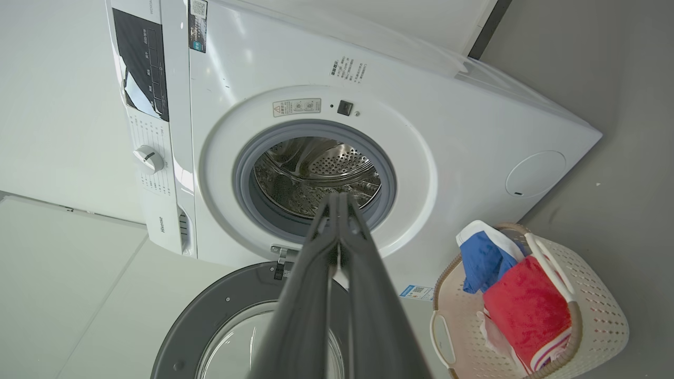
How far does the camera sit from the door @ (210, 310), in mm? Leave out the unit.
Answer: 557
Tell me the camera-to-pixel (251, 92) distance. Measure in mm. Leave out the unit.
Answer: 398
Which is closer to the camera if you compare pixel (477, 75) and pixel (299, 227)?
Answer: pixel (477, 75)
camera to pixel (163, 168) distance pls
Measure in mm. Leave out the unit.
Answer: 511
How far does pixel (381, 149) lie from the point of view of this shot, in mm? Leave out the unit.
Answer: 486
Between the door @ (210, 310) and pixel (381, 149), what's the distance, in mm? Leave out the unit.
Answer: 496
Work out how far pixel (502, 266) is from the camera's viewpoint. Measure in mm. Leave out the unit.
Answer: 476
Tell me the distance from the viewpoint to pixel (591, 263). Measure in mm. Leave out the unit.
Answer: 442
